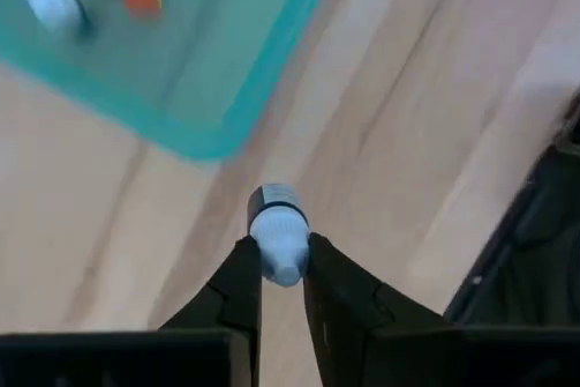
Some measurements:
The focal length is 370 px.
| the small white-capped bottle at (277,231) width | 0.015 metres. |
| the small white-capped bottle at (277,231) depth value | 0.098 metres. |
